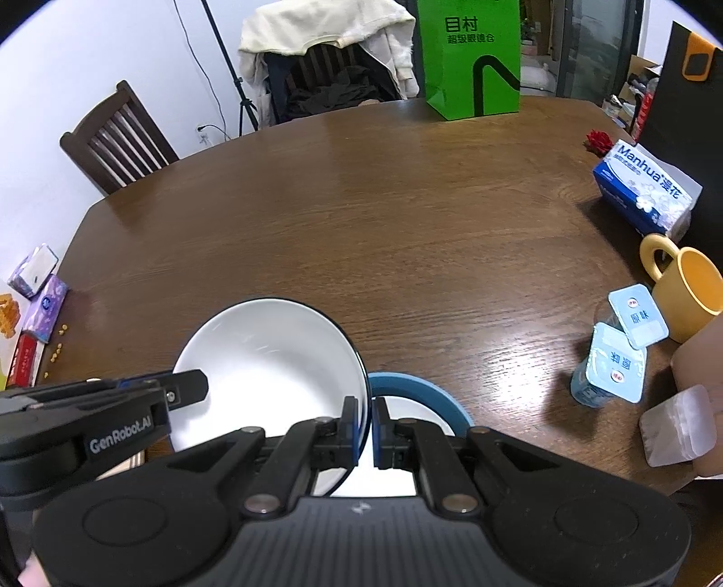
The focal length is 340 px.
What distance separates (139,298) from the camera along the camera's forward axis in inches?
17.61

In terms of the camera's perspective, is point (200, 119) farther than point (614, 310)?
Yes

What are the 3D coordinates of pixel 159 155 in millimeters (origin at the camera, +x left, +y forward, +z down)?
(765, 972, -641)

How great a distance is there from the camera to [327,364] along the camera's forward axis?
6.54 inches

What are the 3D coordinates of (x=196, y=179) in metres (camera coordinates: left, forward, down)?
(0.341, 0.580, -0.299)

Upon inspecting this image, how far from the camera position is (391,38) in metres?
0.94

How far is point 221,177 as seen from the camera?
1.834 ft

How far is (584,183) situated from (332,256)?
0.42 meters

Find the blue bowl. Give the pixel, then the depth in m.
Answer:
(420,389), 0.247 m

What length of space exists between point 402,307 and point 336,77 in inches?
48.53

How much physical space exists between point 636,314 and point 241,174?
63.7 centimetres

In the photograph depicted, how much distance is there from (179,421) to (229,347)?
0.161 feet

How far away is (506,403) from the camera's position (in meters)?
0.30

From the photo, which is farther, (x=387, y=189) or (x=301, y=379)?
(x=387, y=189)

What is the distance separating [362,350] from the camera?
0.35m

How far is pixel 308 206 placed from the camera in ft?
1.54

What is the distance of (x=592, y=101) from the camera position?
5.519ft

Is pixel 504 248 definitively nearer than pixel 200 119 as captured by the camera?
Yes
